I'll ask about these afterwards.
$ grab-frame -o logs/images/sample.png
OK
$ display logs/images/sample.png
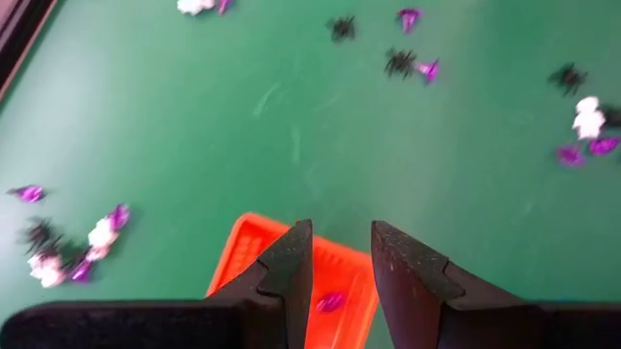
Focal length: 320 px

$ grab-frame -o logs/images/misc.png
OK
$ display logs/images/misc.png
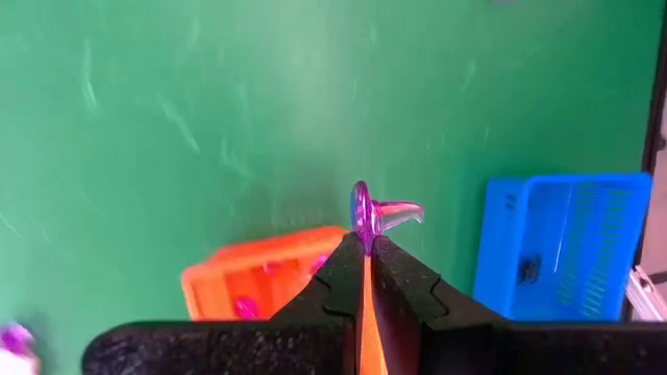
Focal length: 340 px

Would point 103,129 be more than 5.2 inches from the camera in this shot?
Yes
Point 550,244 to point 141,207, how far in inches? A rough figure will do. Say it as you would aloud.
Fourteen inches
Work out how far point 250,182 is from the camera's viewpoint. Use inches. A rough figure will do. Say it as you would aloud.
Nine inches
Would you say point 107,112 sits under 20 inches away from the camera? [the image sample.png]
Yes
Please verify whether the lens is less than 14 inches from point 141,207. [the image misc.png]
Yes
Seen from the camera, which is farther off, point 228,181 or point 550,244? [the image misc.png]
Point 550,244
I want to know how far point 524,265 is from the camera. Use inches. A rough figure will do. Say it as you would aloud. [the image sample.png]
Ten inches
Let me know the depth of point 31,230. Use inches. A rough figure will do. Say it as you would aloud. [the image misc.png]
Eight inches
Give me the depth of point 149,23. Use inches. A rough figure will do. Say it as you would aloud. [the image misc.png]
Eight inches
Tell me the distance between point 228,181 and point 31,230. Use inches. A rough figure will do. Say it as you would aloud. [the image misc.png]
Five inches
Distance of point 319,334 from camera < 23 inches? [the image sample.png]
Yes
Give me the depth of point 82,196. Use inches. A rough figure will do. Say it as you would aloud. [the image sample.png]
Twelve inches
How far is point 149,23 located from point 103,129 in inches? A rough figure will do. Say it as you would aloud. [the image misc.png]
Three inches
